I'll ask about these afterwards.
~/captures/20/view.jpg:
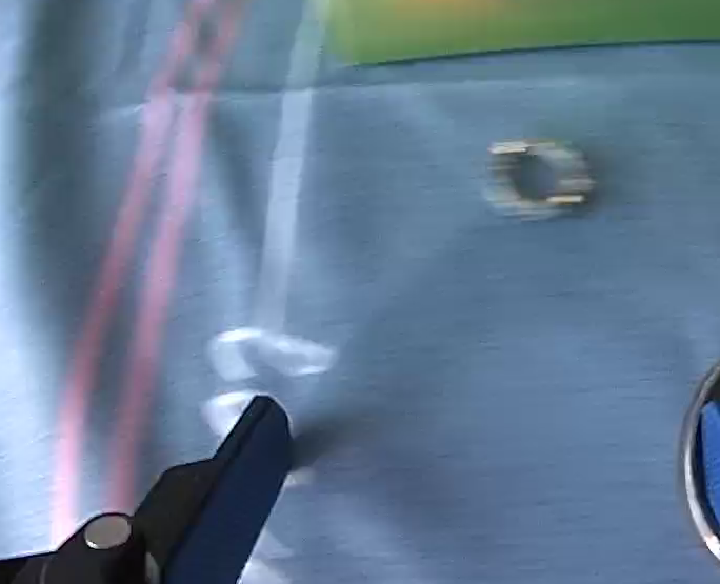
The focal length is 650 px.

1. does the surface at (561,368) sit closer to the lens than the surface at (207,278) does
yes
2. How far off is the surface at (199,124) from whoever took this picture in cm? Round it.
18 cm
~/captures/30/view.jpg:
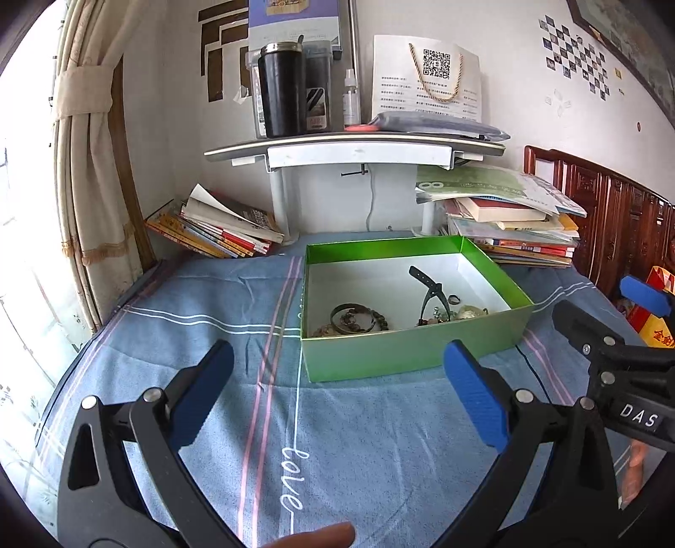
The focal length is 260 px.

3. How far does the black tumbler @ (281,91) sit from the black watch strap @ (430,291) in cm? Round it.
34 cm
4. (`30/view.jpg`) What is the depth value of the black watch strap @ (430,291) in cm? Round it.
28 cm
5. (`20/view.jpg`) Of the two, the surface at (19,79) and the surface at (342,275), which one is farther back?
the surface at (19,79)
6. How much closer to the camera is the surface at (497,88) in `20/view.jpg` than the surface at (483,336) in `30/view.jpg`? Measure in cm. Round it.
9 cm
